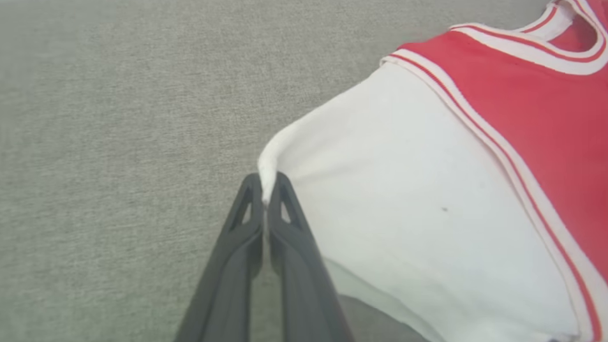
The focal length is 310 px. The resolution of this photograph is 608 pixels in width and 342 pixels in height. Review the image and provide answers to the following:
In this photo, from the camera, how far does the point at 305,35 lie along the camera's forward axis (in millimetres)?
222

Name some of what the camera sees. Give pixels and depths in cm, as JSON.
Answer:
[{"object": "white sleeve", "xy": [413, 214], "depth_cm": 15.6}]

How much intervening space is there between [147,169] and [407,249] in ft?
0.433

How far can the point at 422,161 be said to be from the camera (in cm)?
16.9

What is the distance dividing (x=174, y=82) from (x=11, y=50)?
123mm

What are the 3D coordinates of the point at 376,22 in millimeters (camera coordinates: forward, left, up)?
(239, -55, 113)

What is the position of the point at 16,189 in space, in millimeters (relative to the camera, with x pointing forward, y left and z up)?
(140, 142, -9)

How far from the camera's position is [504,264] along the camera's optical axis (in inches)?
5.63

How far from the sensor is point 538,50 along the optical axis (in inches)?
8.90

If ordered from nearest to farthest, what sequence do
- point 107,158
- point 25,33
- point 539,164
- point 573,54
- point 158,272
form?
point 158,272, point 107,158, point 539,164, point 25,33, point 573,54

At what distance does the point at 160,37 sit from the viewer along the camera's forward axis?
0.677 ft

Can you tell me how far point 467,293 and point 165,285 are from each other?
128mm

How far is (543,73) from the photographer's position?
0.705 feet

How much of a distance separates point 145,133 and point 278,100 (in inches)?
3.06

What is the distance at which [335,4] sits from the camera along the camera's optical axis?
0.821 ft

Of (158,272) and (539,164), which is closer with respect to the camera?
(158,272)

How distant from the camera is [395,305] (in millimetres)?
138

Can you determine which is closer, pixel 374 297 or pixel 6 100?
pixel 374 297
